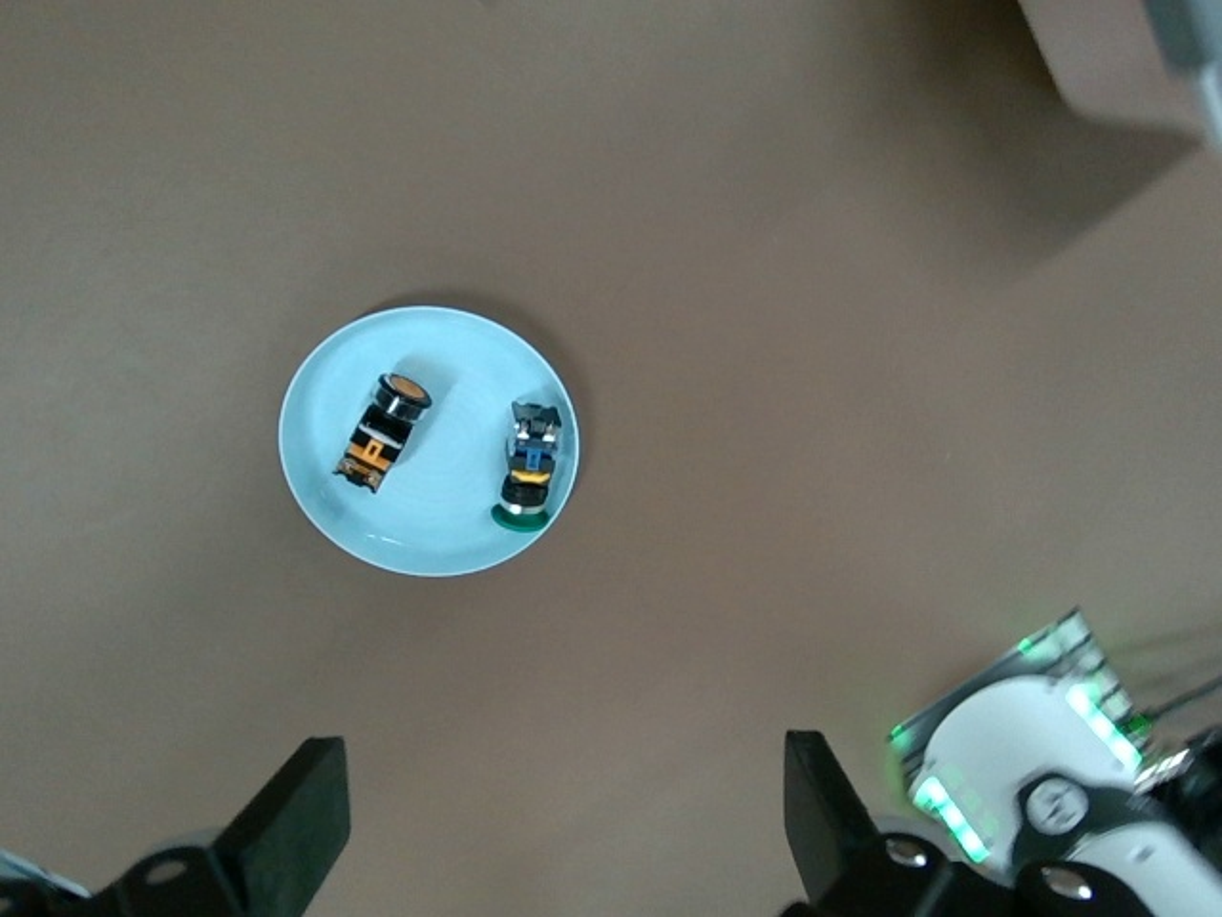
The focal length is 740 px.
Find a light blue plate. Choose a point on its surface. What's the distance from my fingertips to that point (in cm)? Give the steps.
Where the fingertips would meet: pixel (570, 746), depth ~ 16.4 cm
Light blue plate: pixel (442, 533), depth ~ 51.0 cm
Ahead = object depth - fingertip depth = 51.0 - 16.4 = 34.6 cm
Right of the fingertips ~ -11.0 cm
Down from the fingertips ~ -1.6 cm
Distance = sqrt(ahead**2 + right**2 + down**2) = sqrt(34.6**2 + (-11.0)**2 + (-1.6)**2) = 36.3 cm
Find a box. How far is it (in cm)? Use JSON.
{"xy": [1146, 58], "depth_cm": 33.2}
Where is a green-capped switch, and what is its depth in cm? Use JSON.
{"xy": [531, 461], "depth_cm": 46.0}
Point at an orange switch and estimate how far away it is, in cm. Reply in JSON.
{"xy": [384, 426], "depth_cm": 44.0}
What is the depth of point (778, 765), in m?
0.65
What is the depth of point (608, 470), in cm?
51.1
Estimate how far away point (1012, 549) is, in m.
0.59
